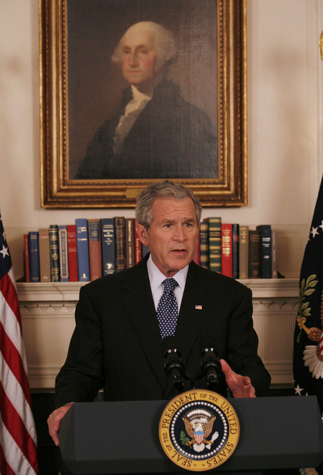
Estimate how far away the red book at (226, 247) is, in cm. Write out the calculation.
Edges: (227, 223), (227, 276)
Real size parallel to the image plane ≈ 36.0 cm
Size in pixels = 276 - 223 = 53 px
Focal length ≈ 1010 px
Depth = focal length × real size / size in pixels = 1010 × 36.0 / 53 = 686.0 cm
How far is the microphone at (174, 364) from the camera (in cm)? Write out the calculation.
Edges: (170, 336), (178, 392)
Real size parallel to the image plane ≈ 16.0 cm
Size in pixels = √((178 - 170)² + (392 - 336)²) = 57 px
Depth = focal length × real size / size in pixels = 1010 × 16.0 / 57 = 283.5 cm
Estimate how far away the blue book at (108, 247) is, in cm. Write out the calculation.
Edges: (107, 218), (109, 275)
Real size parallel to the image plane ≈ 38.5 cm
Size in pixels = √((109 - 107)² + (275 - 218)²) = 57 px
Depth = focal length × real size / size in pixels = 1010 × 38.5 / 57 = 682.2 cm
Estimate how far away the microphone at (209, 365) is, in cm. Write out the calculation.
Edges: (210, 345), (212, 390)
Real size parallel to the image plane ≈ 12.9 cm
Size in pixels = √((212 - 210)² + (390 - 345)²) = 45 px
Depth = focal length × real size / size in pixels = 1010 × 12.9 / 45 = 289.5 cm
